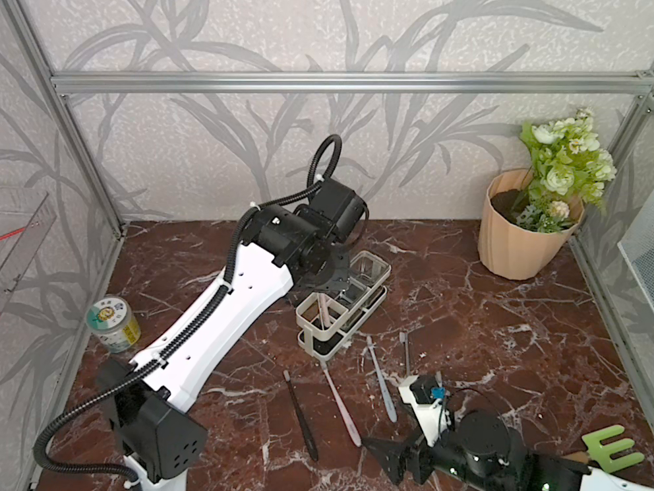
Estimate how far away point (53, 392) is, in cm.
99.7
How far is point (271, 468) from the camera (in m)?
0.855
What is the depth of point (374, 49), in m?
0.938
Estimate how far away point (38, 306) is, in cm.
96.2
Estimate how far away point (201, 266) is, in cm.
115.8
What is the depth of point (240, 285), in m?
0.504
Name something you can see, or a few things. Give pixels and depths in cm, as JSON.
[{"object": "pink toothbrush near holder", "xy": [353, 431], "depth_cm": 88.6}, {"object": "black toothbrush", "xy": [313, 447], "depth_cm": 87.7}, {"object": "peach ribbed flower pot", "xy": [507, 247], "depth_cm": 102.2}, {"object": "green white artificial flowers", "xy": [570, 170], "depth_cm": 93.3}]
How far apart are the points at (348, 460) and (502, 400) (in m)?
0.320
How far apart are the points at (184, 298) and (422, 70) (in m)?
0.701
